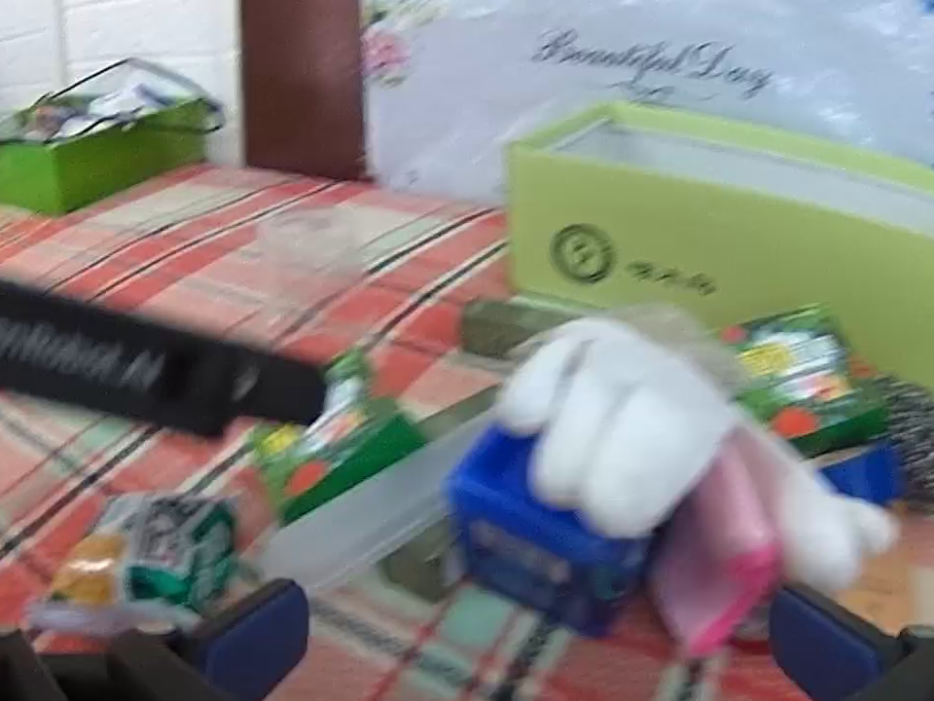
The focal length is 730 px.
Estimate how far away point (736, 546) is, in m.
0.171
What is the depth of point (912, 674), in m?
0.076
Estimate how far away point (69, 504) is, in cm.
26.0
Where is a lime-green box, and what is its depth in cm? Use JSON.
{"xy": [726, 220], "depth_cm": 34.6}
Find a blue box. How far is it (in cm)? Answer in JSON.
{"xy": [536, 554], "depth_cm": 20.6}
